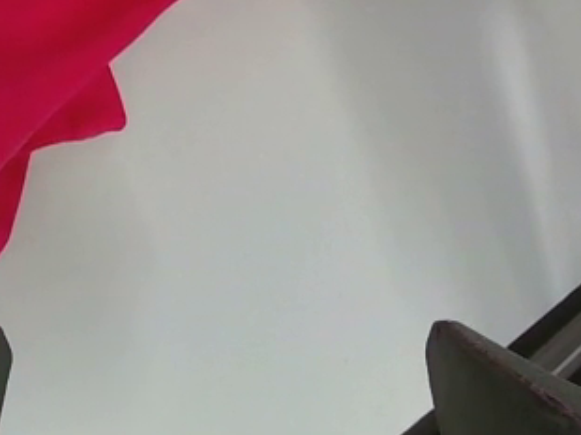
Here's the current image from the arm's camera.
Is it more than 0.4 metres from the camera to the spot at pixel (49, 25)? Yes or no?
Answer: No
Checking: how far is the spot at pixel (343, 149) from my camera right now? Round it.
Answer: Approximately 0.32 metres
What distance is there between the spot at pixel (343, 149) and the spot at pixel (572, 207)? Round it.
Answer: Approximately 0.18 metres
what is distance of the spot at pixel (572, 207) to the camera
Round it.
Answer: Approximately 0.43 metres
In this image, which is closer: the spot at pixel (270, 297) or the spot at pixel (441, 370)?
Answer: The spot at pixel (441, 370)
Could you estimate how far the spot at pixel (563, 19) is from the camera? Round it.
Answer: Approximately 0.42 metres
